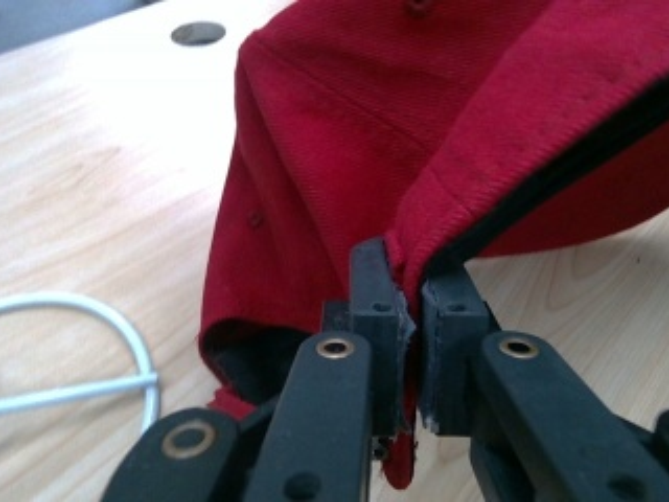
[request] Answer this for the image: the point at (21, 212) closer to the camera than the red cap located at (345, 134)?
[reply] no
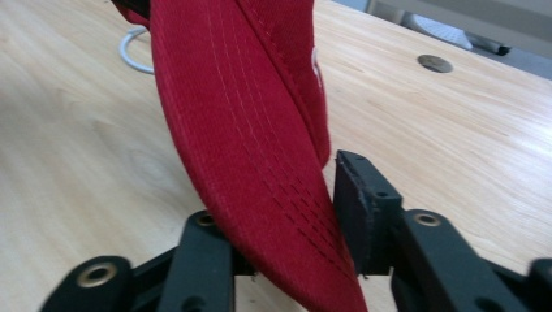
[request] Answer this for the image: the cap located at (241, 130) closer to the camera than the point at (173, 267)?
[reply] no
